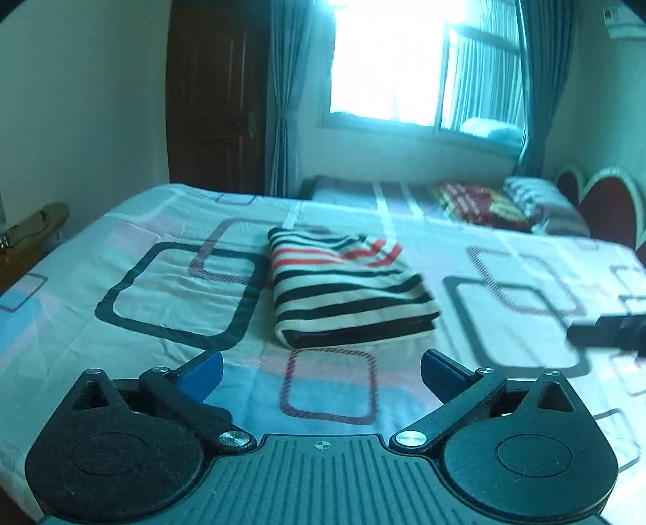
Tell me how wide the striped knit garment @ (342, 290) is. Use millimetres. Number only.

213

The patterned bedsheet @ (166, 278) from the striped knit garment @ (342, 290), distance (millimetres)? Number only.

298

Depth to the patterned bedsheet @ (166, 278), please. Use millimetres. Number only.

462

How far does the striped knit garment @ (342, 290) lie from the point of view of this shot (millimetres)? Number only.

401

